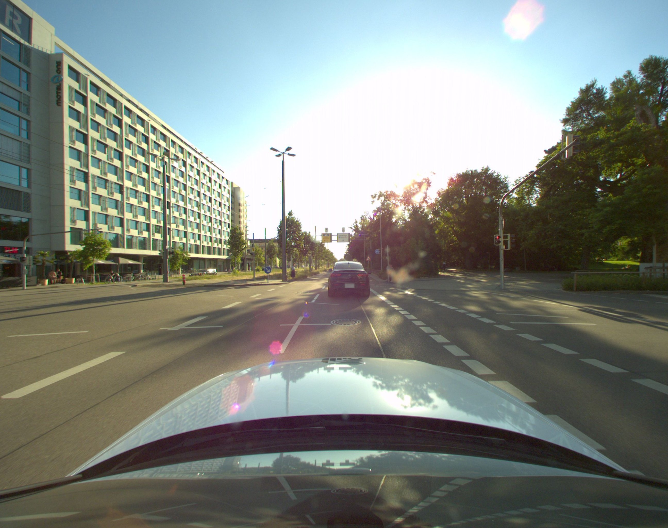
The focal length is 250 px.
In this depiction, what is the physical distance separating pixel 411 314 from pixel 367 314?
130cm

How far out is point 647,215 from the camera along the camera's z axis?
1258 cm

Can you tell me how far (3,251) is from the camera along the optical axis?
29.4 metres

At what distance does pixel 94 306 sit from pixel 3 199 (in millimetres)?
37671

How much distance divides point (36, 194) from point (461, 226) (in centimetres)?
6236

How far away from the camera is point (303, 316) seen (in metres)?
7.21

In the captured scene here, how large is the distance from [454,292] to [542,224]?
55.7 feet

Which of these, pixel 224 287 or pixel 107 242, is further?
pixel 107 242

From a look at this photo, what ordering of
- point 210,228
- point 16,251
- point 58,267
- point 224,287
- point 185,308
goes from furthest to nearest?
1. point 210,228
2. point 58,267
3. point 16,251
4. point 224,287
5. point 185,308

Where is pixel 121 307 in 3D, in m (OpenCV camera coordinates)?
(-7.97, 1.63, 9.16)

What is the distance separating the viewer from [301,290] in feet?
49.4

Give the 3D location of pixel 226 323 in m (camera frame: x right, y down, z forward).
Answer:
(-2.88, 1.55, 6.45)

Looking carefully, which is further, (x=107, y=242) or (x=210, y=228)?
(x=210, y=228)

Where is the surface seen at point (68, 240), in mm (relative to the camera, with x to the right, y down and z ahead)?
(-37197, -2988, 34475)

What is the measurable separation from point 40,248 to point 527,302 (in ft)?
171

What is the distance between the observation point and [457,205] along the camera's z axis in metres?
42.6

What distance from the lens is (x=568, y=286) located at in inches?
513

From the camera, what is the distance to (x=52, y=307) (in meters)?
9.47

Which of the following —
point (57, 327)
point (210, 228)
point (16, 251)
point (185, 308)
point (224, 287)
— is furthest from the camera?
point (210, 228)

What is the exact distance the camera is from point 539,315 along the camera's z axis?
6.92 m

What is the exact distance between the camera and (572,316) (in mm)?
6646

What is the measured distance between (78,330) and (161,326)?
1716mm

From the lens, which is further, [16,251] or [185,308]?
[16,251]
